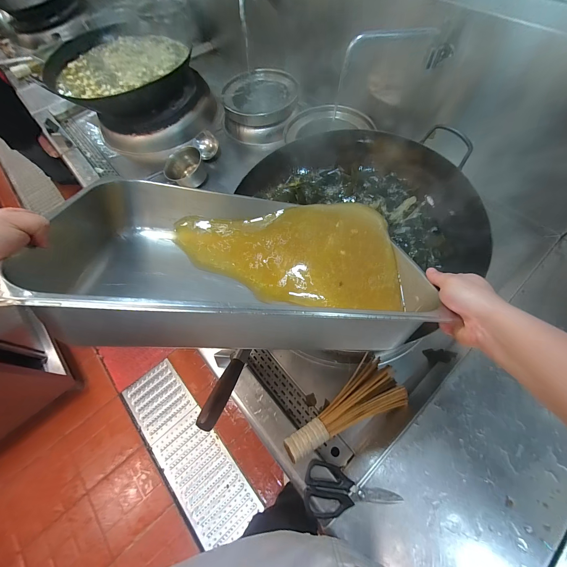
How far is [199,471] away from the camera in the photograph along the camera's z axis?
1.217 m

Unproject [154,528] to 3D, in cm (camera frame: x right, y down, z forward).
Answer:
(-57.3, 108.5, 112.6)

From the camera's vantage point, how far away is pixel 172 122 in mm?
1067

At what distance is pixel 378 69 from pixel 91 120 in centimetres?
128.8

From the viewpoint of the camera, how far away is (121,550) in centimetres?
109.5

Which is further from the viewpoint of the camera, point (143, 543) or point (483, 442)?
point (143, 543)

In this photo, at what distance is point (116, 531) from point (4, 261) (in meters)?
1.521

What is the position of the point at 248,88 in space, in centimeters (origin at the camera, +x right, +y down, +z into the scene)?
(-14.5, -80.7, 105.3)

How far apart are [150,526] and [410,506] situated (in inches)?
48.44

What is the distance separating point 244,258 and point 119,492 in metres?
1.453

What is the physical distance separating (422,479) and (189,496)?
1129mm

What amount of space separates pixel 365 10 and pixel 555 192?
38.46 inches

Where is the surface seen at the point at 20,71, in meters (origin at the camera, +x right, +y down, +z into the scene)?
(-1.310, -1.055, 1.265)

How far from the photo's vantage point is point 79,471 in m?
1.223

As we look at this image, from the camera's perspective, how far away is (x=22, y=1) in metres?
1.405

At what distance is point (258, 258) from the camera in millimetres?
466

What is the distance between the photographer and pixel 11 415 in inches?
52.33

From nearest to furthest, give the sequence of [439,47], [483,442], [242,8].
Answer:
[483,442] → [439,47] → [242,8]

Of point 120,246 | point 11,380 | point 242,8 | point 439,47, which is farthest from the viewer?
point 11,380

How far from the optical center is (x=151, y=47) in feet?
3.453

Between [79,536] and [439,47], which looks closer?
[439,47]

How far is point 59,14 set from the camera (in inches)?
58.59

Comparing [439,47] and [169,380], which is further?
[169,380]
